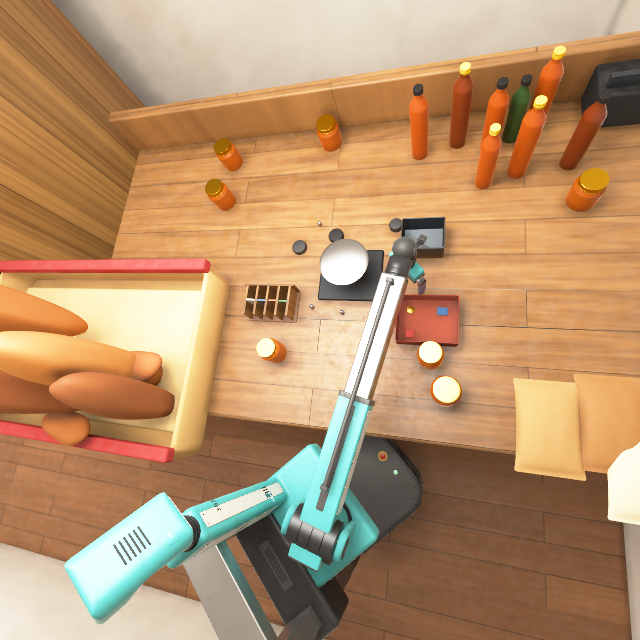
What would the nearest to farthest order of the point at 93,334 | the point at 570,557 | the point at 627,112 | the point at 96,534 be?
1. the point at 627,112
2. the point at 93,334
3. the point at 570,557
4. the point at 96,534

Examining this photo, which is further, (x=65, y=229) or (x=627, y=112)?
(x=65, y=229)

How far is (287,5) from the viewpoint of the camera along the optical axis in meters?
2.215

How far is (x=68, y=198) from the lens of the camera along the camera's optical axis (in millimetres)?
2221

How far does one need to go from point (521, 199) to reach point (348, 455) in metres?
1.158

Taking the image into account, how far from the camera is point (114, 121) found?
1.870 metres

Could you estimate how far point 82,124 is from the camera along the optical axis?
229.0cm

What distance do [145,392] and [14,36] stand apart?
2047mm

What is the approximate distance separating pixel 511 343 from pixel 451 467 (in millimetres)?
1059

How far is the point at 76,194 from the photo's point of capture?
227.0cm

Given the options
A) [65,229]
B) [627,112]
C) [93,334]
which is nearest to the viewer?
[627,112]

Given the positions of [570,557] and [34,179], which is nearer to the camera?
[570,557]

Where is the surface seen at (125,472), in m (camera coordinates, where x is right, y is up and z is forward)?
(-1.360, -1.066, 2.599)

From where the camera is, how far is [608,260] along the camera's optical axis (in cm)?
128.8

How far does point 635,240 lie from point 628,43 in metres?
0.654

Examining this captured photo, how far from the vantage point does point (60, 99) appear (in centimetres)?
215.2

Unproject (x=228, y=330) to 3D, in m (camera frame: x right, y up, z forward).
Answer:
(-0.400, -0.046, 1.624)

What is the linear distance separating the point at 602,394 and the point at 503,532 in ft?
3.749

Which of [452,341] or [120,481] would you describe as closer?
[452,341]

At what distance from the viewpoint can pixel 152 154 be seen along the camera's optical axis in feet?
6.697

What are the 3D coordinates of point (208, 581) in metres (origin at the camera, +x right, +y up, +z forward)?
(-0.281, -0.660, 0.938)

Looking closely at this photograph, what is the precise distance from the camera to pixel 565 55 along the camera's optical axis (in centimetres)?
129.8

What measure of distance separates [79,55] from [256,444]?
8.625 ft
